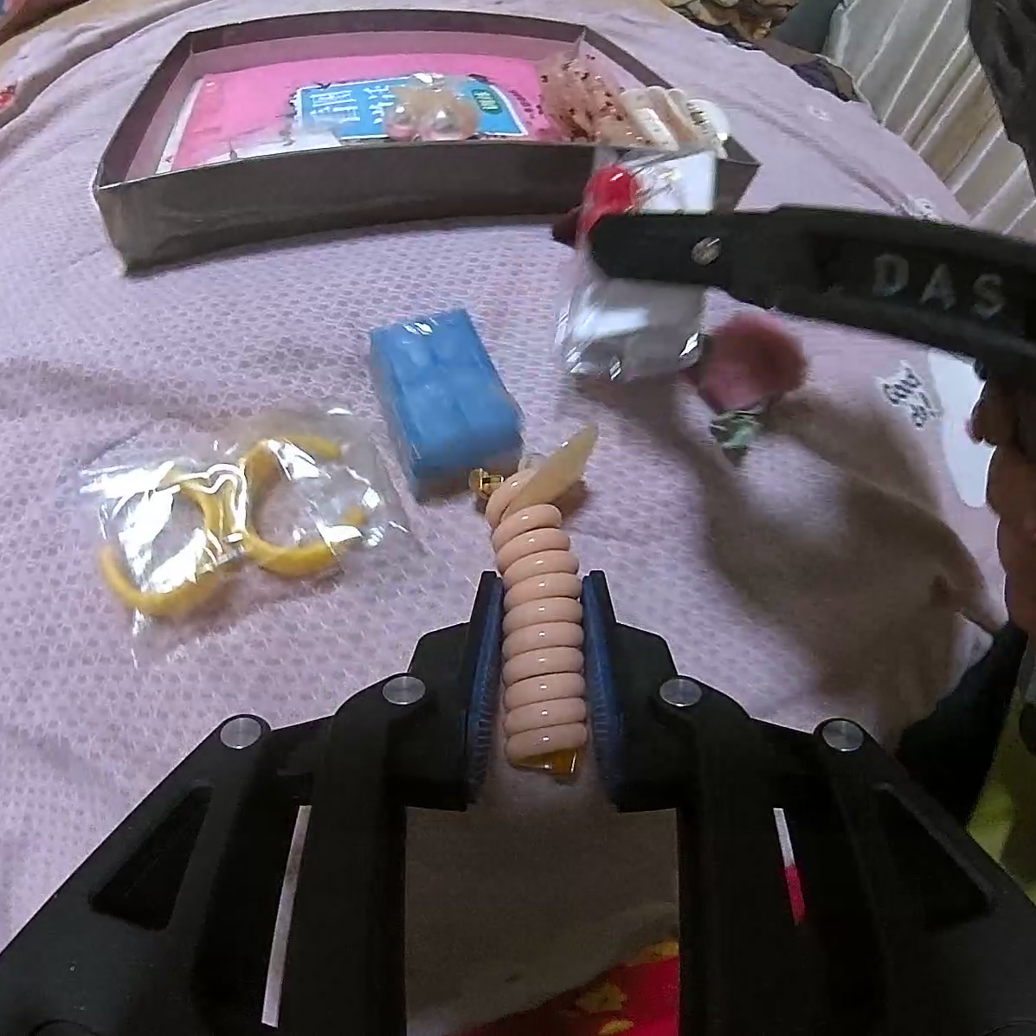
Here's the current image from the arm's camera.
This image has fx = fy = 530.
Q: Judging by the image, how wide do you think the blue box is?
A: The estimated width of the blue box is 3.2 cm.
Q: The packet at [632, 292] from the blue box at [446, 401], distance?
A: The distance of the packet from the blue box is about 5.7 cm.
